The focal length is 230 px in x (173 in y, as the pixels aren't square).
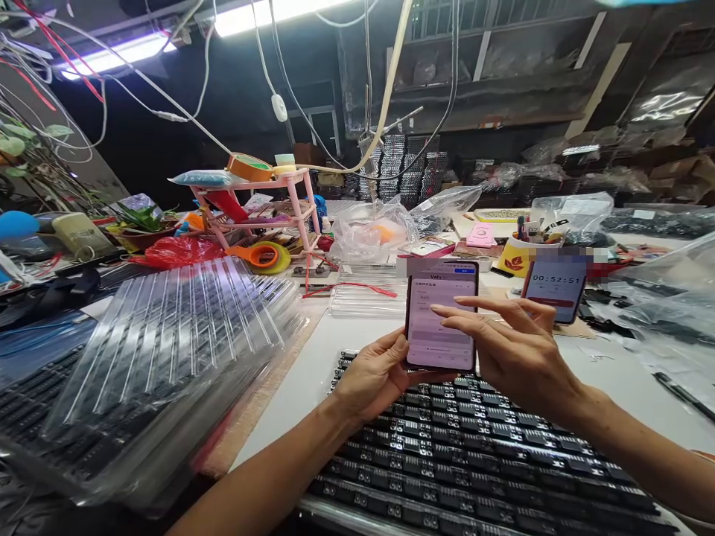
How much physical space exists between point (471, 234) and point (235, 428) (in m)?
0.844

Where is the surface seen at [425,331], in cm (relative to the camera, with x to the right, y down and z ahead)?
(7.5, 9.5, 26.9)

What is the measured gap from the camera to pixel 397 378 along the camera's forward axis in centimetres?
26.8

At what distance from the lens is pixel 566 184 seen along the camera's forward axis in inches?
90.64

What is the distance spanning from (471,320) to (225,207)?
25.69 inches

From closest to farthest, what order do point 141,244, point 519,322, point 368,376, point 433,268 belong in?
point 519,322 < point 368,376 < point 433,268 < point 141,244

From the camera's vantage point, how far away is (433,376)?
10.55 inches

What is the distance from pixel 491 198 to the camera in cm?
259.5

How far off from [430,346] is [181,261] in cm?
71.2

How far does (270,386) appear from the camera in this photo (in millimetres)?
351

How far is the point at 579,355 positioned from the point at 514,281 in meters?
0.241

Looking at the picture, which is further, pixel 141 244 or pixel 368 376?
pixel 141 244

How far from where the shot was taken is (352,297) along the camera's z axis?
52.8 centimetres

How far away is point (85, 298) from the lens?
1.567 ft

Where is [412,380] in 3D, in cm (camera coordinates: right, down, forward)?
(6.2, 17.3, 27.4)

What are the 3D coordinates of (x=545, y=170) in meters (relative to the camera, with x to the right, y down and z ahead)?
(1.808, -1.263, 2.374)

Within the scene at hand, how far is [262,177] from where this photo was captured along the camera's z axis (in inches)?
21.93

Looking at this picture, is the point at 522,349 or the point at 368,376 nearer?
the point at 522,349

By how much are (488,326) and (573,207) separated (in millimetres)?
788

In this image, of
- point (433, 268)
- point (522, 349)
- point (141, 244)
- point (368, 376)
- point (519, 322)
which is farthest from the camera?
point (141, 244)

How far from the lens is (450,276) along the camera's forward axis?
0.274m

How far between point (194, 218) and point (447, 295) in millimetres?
851

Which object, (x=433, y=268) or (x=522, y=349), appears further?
(x=433, y=268)
